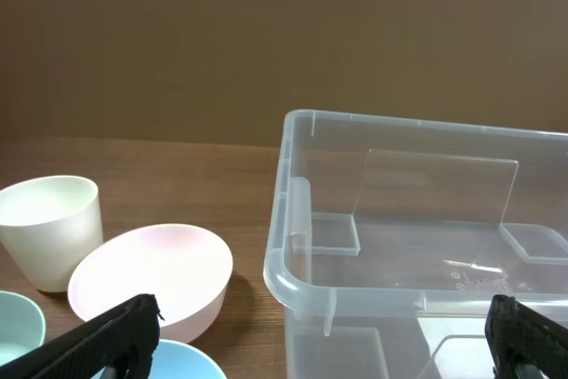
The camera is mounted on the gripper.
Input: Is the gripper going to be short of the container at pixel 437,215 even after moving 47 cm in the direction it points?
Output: no
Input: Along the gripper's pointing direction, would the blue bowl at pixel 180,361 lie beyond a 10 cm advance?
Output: no
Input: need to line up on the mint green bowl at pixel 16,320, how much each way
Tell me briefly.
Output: The offset is 21.8 cm left and 11.6 cm down.
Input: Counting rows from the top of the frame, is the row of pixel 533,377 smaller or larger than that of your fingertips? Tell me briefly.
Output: The row number is larger for pixel 533,377.
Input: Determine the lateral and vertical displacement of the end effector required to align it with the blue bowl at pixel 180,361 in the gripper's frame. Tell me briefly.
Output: Adjust 9.0 cm left and 12.0 cm down.
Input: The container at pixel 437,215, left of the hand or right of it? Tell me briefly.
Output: Right, I think.
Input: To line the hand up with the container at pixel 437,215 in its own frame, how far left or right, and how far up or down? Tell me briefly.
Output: Shift 14.8 cm right and 15.5 cm down.
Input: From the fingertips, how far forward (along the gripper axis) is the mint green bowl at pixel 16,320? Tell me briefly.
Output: Estimated 10.3 cm.
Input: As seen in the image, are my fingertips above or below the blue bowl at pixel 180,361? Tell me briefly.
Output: The fingertips appear above the blue bowl at pixel 180,361 in the image.
